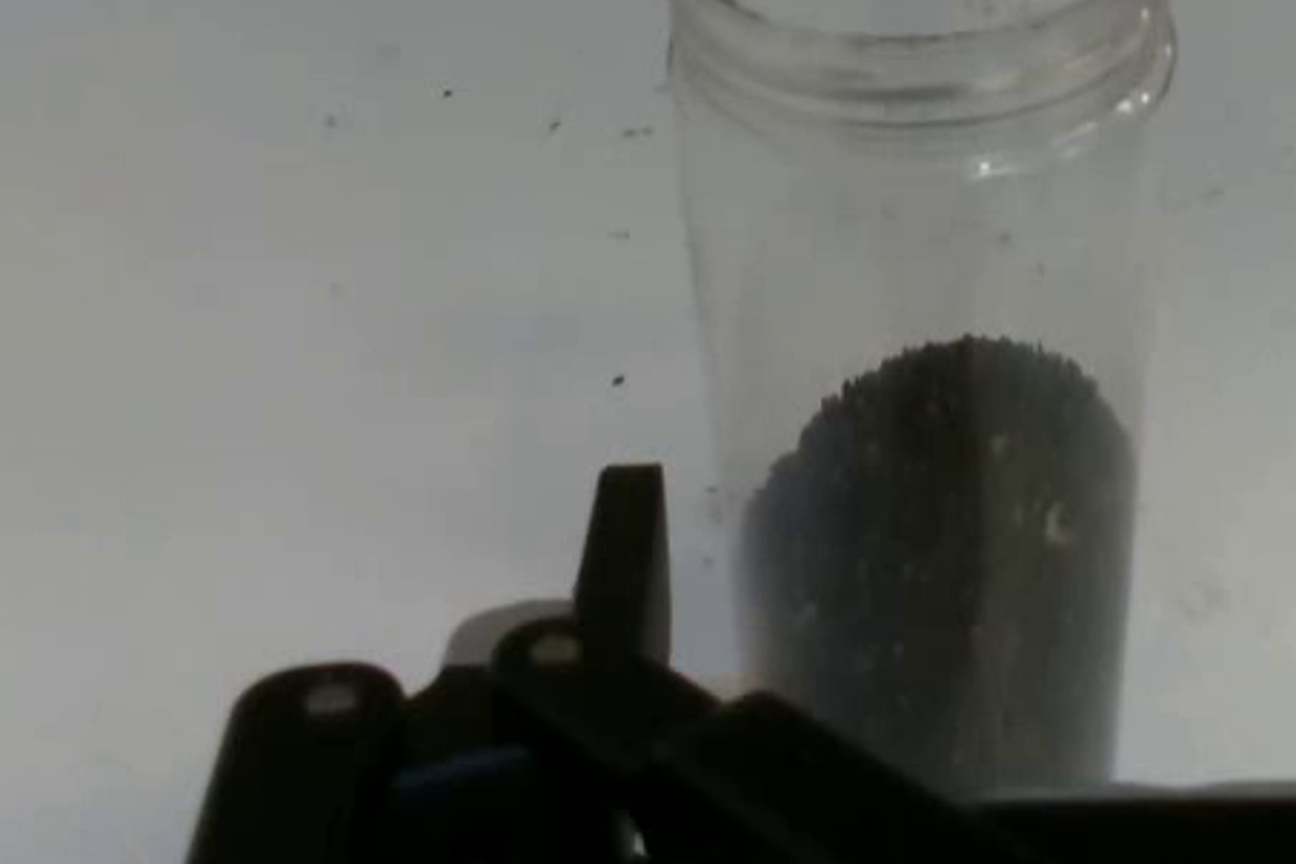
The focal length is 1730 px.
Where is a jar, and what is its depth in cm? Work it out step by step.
Location: (914, 373)
Opposite edges: (698, 311), (1144, 301)
Size in pixels = √((1144 - 698)² + (311 - 301)²) = 446 px
Real size ≈ 5.9 cm
Distance from the camera = focal length × real size / size in pixels = 1730 × 5.9 / 446 = 22.9 cm
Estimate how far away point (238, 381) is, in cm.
43.6
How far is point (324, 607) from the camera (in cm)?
37.3
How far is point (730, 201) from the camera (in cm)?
21.2
